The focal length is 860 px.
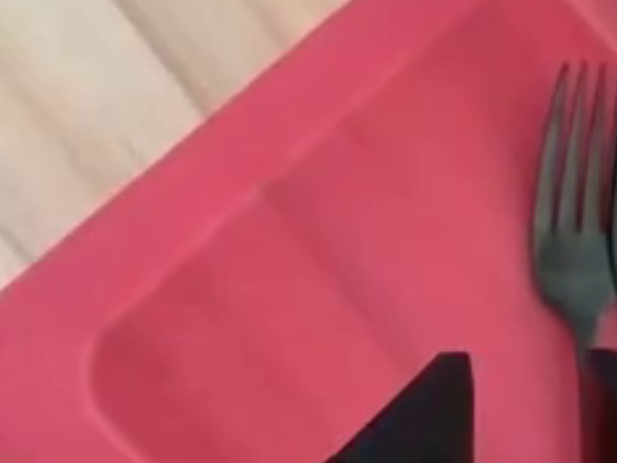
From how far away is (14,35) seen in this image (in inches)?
8.82

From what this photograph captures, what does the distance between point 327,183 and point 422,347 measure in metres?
0.049

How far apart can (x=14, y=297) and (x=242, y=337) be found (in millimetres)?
70

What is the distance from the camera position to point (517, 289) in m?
0.224

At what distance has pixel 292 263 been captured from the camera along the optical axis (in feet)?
0.727

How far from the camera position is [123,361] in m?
0.217

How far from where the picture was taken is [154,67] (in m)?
0.225

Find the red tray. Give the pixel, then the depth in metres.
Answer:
[276, 284], 0.221 metres

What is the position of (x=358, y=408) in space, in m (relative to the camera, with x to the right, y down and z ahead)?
(0.013, 0.045, 0.218)

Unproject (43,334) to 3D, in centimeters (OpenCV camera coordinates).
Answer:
(-6.1, 2.4, 21.5)

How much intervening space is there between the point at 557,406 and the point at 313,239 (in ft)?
0.255

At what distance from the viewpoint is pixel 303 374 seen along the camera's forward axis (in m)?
0.219

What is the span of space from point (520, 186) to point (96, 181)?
0.355 ft

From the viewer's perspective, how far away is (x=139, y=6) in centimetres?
22.7

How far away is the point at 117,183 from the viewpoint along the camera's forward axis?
22.1cm
